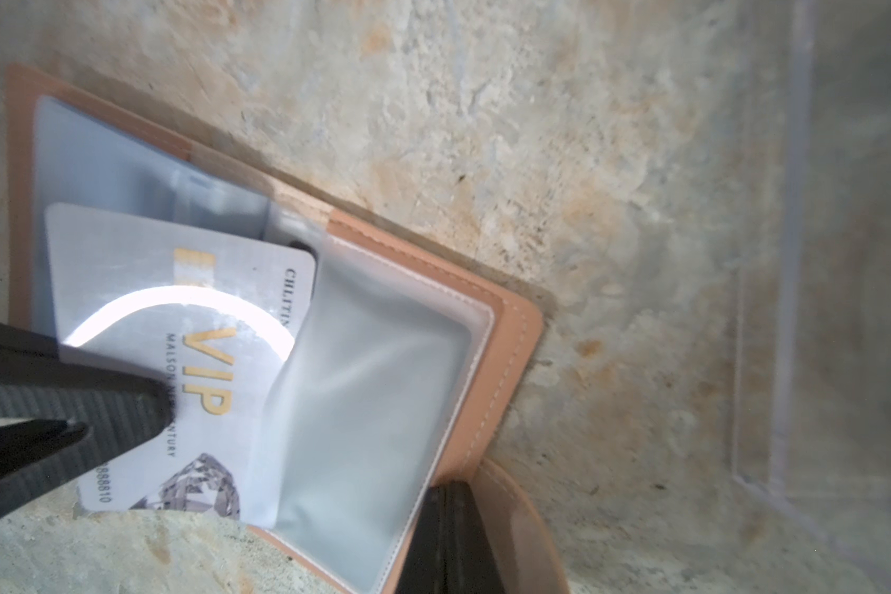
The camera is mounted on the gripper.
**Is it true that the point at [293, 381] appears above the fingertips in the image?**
yes

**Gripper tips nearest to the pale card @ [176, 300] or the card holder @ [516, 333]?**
the card holder

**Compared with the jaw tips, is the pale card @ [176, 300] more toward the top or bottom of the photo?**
top

